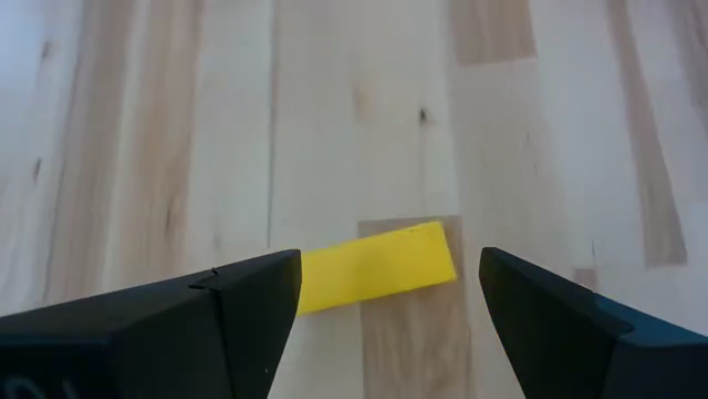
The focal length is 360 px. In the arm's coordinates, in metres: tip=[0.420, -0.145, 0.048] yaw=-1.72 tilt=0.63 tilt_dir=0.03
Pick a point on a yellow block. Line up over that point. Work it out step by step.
Yellow block: pixel (376, 266)
Spot straight below the gripper: (396, 275)
Error right in the image ≈ -0.009 m
Error up in the image ≈ 0.004 m
Image right, in the arm's axes = (cos(yaw), sin(yaw)) = (cos(-1.72), sin(-1.72)) = (-0.149, -0.989)
Image up, in the arm's axes = (-sin(yaw), cos(yaw)) = (0.989, -0.149)
Move = error right * image right + error up * image up = -0.009 * (-0.149, -0.989) + 0.004 * (0.989, -0.149) = (0.005, 0.008) m
Target = tip + move = (0.420, -0.145) + (0.005, 0.008) = (0.425, -0.137) m
Length of the move = sqrt(0.005^2 + 0.008^2) = 0.009 m
Lined up before the move (within 0.02 m)? 0.009 < 0.02, so yes
